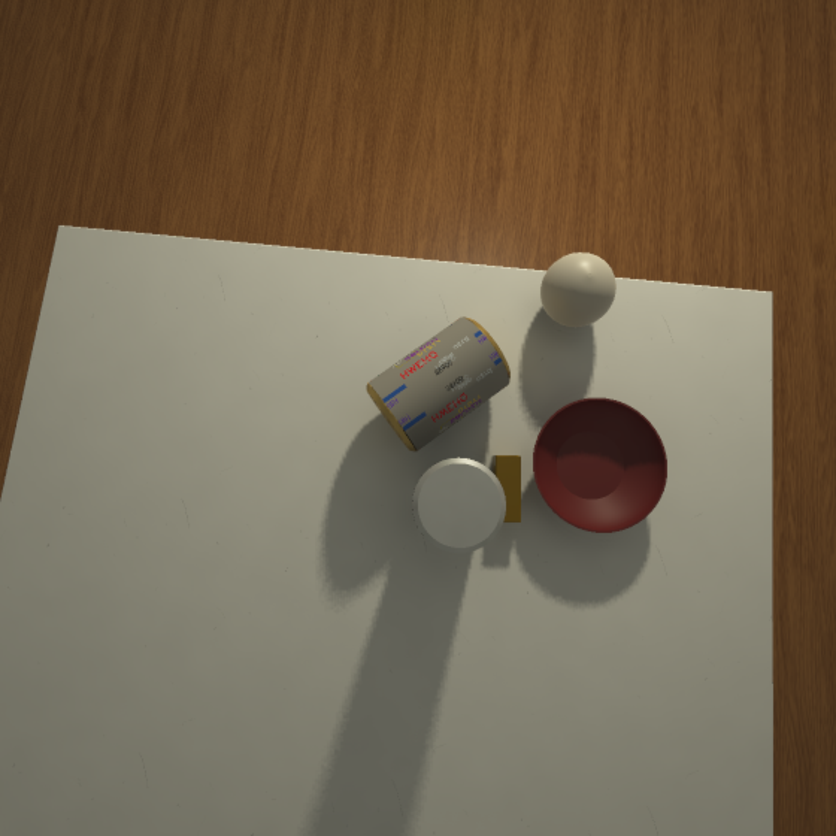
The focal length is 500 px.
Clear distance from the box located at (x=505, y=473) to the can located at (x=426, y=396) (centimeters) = 4.5
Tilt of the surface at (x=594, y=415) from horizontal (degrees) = 39
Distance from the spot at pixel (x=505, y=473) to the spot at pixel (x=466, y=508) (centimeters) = 11.4
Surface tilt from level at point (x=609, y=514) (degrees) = 40
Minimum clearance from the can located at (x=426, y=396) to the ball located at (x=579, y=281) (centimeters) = 6.9
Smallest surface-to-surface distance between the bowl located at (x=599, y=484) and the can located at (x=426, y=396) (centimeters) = 4.7
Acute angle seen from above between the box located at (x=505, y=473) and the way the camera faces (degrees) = 1
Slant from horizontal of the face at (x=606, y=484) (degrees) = 1
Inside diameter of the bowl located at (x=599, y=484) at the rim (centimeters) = 11.5
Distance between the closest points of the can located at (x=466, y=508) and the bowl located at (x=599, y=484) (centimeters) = 4.4
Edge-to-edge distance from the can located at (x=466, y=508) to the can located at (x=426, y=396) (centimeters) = 2.0
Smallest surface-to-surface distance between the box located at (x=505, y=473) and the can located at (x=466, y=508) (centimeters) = 0.7
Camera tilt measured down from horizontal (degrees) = 82
